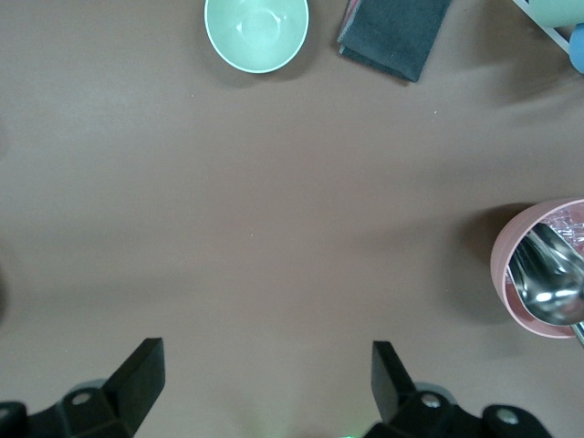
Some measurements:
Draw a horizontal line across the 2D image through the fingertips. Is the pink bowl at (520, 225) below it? No.
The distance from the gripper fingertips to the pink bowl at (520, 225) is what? Something like 43.6 cm.
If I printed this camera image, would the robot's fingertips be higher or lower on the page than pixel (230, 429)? The robot's fingertips are higher in the camera image.
